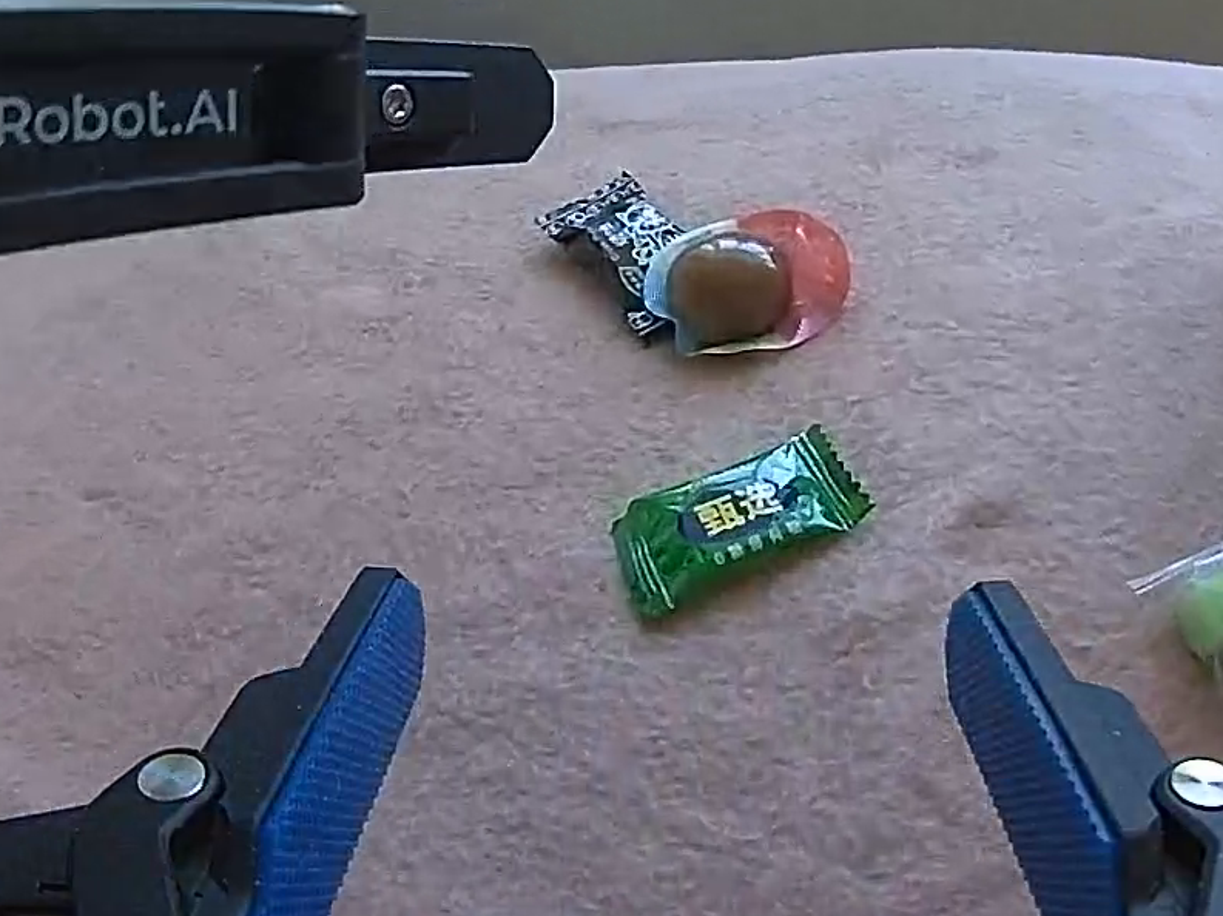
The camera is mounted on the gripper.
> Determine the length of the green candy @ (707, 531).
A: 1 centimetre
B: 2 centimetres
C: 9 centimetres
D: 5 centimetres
D
